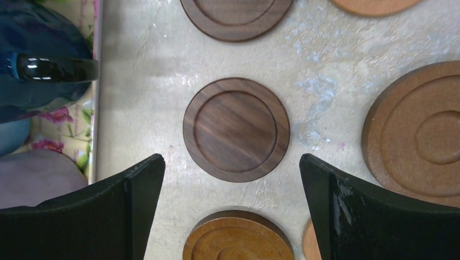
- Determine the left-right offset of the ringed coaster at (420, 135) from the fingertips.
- 14.0 cm to the right
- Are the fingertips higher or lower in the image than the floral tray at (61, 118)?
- lower
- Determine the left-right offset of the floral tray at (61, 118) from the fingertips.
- 16.2 cm to the left
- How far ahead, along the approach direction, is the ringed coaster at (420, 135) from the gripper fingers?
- 2.5 cm
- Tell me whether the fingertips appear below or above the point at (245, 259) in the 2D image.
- above
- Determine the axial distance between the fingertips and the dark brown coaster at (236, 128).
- 4.3 cm
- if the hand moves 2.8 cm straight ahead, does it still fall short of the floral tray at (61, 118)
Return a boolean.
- true
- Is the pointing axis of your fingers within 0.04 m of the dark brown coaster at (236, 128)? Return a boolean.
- true
